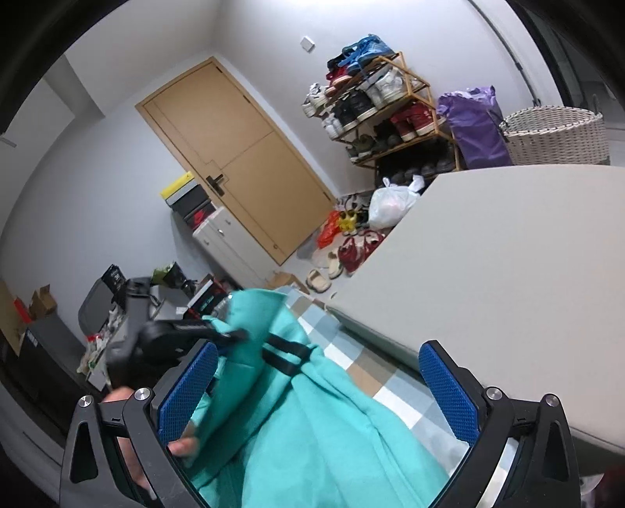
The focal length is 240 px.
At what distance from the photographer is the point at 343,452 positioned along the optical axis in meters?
0.152

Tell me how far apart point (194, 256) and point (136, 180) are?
2.535ft

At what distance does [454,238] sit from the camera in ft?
0.788

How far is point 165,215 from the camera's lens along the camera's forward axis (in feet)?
4.801

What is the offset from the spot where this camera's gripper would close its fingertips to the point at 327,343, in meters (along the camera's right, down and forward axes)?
(0.009, 0.063, 0.185)

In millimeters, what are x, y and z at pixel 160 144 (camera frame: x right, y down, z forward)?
(-1206, -949, 1341)

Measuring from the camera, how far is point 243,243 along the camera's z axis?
4.371 ft

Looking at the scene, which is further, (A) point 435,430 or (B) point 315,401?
(B) point 315,401

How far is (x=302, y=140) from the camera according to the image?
1.785m

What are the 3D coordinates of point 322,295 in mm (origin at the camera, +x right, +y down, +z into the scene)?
(12, 134, 1267)

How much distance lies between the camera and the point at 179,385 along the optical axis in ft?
0.231

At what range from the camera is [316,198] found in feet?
6.568

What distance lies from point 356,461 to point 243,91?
7.392 ft

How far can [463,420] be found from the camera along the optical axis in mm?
60

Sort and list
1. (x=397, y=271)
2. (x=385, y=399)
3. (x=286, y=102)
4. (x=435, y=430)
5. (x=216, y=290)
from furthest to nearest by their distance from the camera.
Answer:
(x=286, y=102)
(x=216, y=290)
(x=397, y=271)
(x=385, y=399)
(x=435, y=430)

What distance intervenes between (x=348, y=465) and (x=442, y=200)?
0.345m

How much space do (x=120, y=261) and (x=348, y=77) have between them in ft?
6.075

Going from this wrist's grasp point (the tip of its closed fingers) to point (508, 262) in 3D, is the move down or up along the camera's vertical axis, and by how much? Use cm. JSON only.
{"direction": "up", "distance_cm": 4.4}

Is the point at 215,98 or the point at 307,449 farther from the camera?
the point at 215,98

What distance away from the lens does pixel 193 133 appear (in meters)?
1.445

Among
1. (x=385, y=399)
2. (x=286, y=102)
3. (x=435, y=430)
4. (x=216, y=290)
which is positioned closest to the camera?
(x=435, y=430)

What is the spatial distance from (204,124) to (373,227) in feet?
5.037

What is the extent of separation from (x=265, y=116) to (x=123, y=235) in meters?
1.462

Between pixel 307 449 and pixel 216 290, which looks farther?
pixel 216 290

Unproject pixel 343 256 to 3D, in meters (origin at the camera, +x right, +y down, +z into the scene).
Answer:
(0.114, -0.064, 1.136)

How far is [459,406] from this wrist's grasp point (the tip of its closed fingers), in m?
0.081

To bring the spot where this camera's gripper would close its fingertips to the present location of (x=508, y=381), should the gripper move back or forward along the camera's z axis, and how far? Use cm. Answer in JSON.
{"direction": "back", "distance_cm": 2.5}
